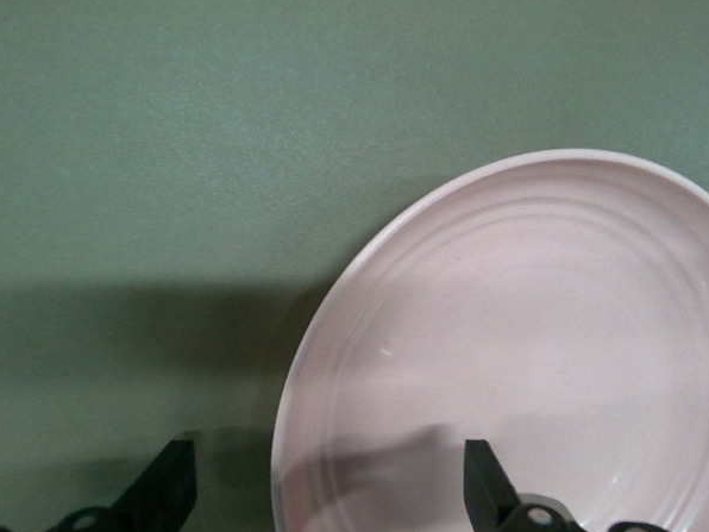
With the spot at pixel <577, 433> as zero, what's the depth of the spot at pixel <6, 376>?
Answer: -1.6 inches
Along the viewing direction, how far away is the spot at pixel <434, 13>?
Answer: 6.2 inches
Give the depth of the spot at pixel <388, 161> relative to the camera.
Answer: 6.2 inches
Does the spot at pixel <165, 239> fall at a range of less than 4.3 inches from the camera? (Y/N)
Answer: N
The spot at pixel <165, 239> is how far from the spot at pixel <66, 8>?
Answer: 2.8 inches
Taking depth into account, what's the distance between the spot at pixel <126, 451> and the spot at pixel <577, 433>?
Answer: 6.4 inches
